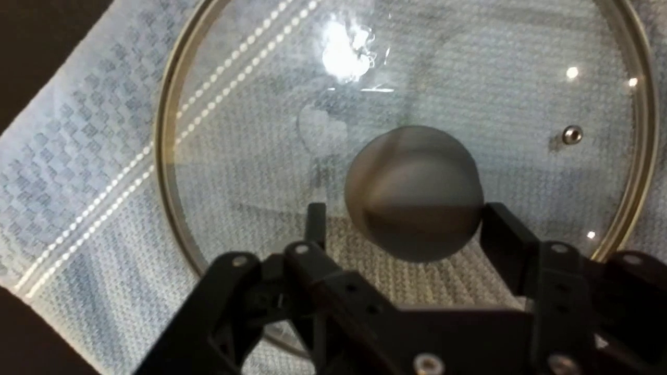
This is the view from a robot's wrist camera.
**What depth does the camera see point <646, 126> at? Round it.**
About 8 inches

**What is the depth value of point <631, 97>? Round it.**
About 8 inches

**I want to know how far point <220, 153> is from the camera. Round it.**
About 8 inches

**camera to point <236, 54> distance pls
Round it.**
About 8 inches

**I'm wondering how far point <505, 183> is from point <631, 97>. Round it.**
About 3 inches

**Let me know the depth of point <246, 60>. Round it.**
About 8 inches

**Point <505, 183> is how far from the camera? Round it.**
About 8 inches

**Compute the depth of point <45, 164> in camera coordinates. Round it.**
About 8 inches

